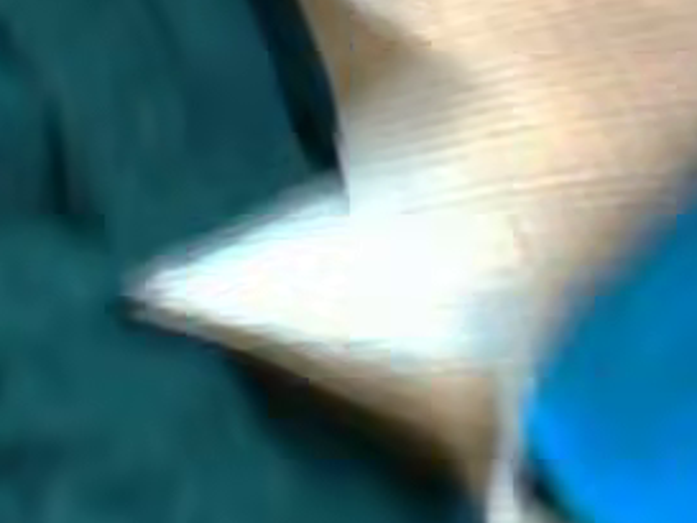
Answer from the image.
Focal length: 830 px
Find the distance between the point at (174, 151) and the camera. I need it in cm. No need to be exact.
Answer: 20 cm.
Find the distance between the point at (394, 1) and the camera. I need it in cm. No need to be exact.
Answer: 17 cm.
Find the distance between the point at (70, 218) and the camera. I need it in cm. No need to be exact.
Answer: 21 cm.
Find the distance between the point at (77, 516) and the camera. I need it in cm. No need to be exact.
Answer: 25 cm.
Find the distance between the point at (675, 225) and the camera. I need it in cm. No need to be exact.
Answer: 16 cm.
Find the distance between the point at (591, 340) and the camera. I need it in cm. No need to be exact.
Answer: 16 cm.
